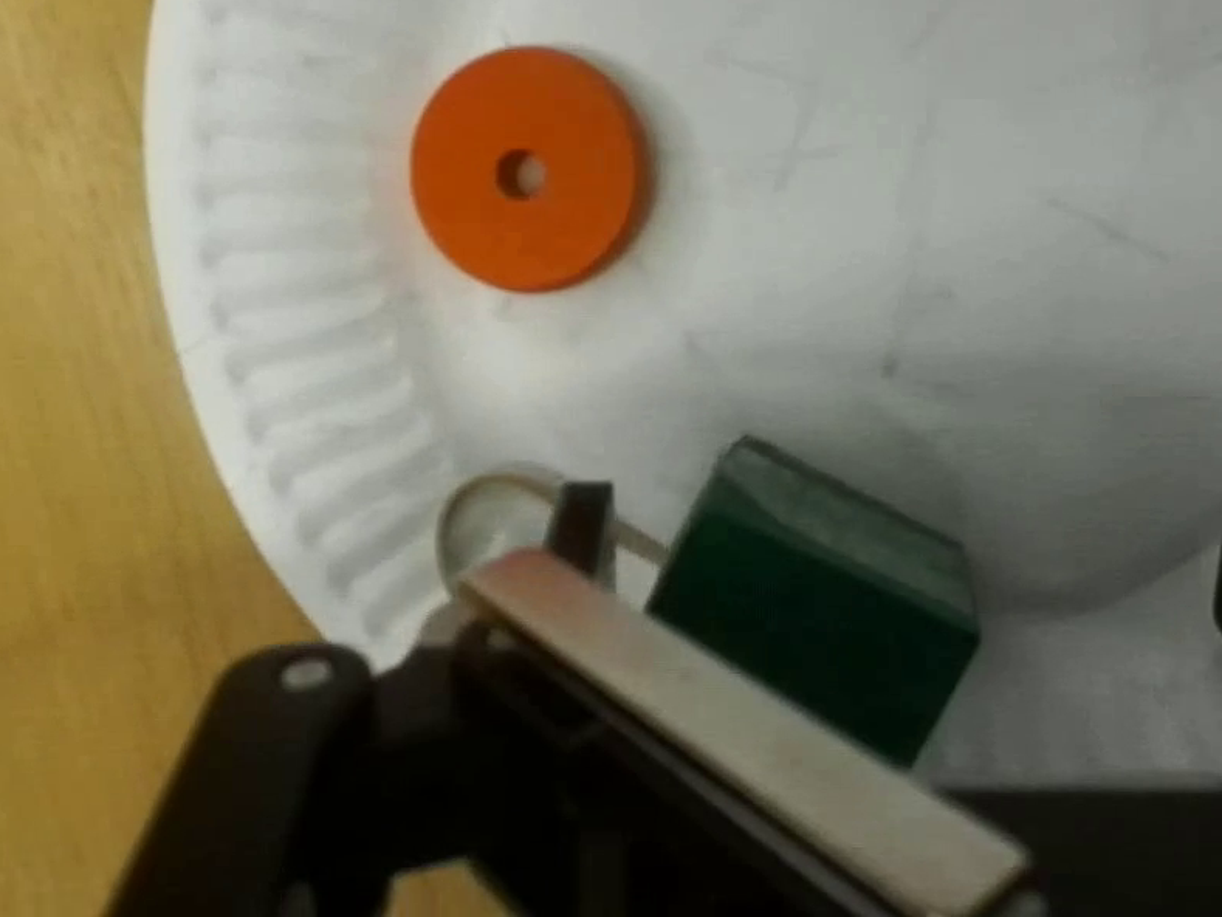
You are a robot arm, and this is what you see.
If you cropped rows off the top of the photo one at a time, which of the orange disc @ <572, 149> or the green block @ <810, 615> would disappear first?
The orange disc.
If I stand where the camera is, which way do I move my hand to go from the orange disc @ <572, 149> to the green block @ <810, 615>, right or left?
Right.
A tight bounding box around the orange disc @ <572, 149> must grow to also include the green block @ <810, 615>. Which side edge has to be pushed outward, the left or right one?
Right.
